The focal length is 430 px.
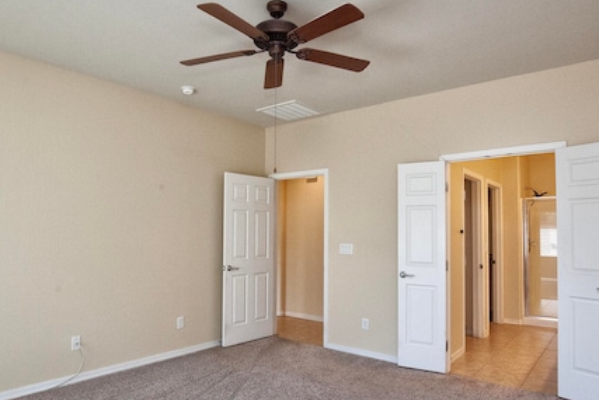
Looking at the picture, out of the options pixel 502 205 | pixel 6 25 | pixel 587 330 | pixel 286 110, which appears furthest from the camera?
pixel 502 205

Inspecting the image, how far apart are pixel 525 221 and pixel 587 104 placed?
3.63 metres

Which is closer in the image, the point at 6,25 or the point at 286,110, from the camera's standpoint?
the point at 6,25

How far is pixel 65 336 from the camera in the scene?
11.8 feet

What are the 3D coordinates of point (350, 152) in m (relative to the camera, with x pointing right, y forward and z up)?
(0.57, 5.07, 0.55)

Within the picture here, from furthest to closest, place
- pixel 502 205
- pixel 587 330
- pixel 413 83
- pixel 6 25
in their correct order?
pixel 502 205
pixel 413 83
pixel 587 330
pixel 6 25

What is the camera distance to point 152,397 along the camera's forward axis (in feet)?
10.9

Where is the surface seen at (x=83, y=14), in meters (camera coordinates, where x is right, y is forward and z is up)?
(-1.45, 2.80, 1.23)

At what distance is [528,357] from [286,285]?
3502 mm

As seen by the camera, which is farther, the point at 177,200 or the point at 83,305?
the point at 177,200

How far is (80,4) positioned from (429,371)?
167 inches

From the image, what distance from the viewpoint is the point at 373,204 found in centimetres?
484

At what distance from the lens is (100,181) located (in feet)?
12.9

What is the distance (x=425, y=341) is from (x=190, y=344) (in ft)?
8.17

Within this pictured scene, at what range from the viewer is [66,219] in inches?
144

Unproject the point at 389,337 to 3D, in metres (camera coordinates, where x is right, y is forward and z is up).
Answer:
(0.95, 4.61, -1.47)

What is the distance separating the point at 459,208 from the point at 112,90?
12.6ft

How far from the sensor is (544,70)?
12.8 feet

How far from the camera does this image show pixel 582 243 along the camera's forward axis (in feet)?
11.6

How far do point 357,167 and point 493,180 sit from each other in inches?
103

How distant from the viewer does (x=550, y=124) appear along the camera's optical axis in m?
3.87

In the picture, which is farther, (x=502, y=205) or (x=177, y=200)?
(x=502, y=205)

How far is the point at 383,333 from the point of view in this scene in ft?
15.3
